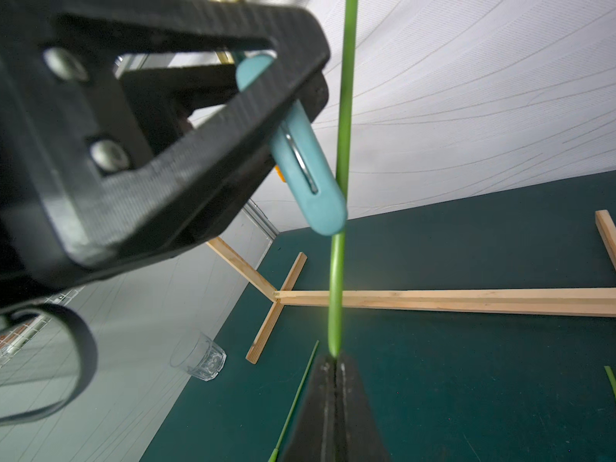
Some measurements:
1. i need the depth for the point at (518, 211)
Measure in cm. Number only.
44.0
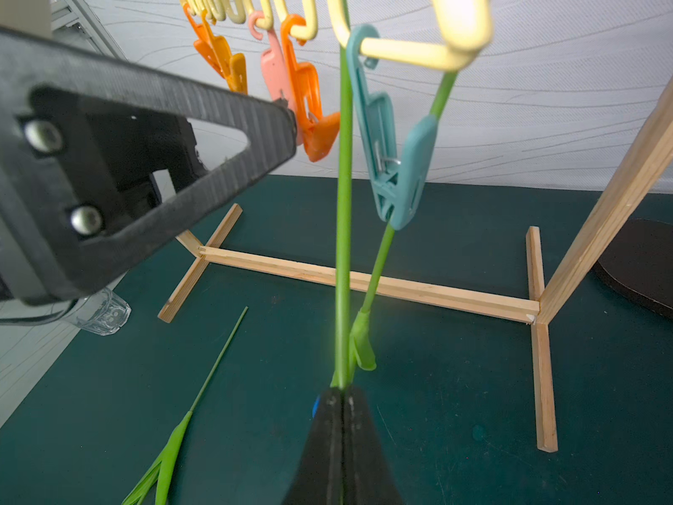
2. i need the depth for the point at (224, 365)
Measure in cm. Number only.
46.0
